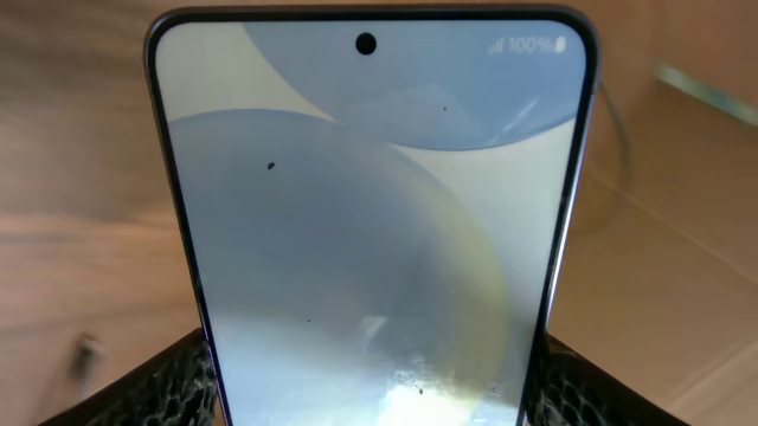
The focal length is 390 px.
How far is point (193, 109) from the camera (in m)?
0.071
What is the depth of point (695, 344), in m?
0.714
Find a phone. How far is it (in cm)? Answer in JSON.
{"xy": [372, 128], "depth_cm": 7.0}
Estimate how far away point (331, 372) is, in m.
0.092
